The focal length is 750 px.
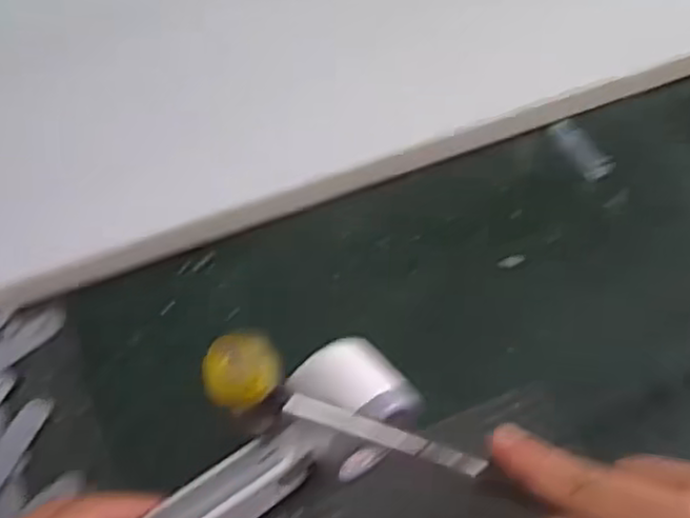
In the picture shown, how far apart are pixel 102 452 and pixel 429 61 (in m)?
0.444

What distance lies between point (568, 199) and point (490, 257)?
0.227ft

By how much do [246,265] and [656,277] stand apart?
0.860 ft

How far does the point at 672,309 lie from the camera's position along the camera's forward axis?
44.4 centimetres

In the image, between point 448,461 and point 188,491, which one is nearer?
point 448,461

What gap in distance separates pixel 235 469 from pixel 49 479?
0.391ft

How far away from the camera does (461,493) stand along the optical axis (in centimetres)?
39.9

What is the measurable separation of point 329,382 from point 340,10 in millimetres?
388

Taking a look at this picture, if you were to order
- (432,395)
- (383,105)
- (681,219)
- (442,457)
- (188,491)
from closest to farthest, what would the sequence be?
(442,457) < (188,491) < (432,395) < (681,219) < (383,105)

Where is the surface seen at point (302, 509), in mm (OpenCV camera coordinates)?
(-23, 136, 400)

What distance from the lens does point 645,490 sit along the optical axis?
276mm

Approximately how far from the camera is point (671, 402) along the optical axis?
418 millimetres

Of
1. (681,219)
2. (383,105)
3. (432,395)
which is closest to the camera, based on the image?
(432,395)

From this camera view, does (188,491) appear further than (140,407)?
No

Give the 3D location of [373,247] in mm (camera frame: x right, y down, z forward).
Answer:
(20, -7, 501)

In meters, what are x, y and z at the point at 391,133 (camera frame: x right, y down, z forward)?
(0.044, -0.113, 0.691)

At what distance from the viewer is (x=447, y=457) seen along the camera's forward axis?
0.325 metres

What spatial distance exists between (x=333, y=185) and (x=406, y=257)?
69 mm

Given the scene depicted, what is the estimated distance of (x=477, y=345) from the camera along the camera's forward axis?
17.80 inches

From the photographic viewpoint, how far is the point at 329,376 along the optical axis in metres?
0.389

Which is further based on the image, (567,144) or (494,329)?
(567,144)

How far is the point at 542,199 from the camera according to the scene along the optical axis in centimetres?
50.2

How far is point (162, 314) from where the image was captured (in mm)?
474
